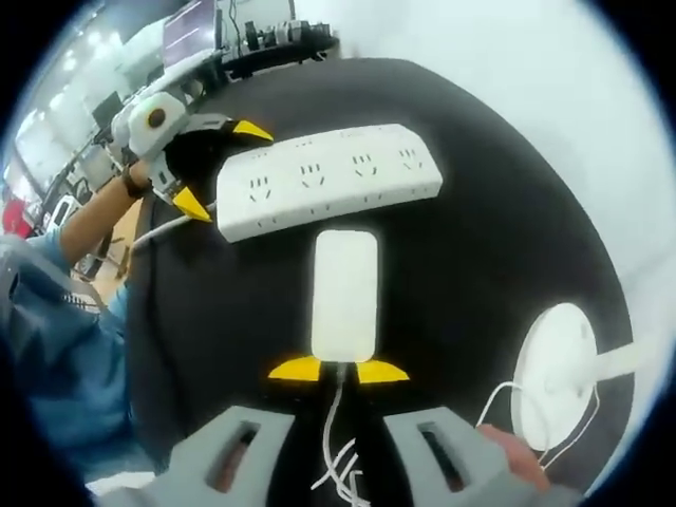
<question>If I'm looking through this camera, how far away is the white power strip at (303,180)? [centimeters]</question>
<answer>Approx. 17.3 cm</answer>
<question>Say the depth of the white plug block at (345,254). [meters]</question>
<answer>Approx. 0.118 m</answer>
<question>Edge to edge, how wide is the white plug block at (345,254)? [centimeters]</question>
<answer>Approx. 3.3 cm</answer>
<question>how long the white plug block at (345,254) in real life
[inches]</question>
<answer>Approx. 2.7 in</answer>
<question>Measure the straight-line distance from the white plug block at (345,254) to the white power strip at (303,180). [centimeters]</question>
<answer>Approx. 8.8 cm</answer>
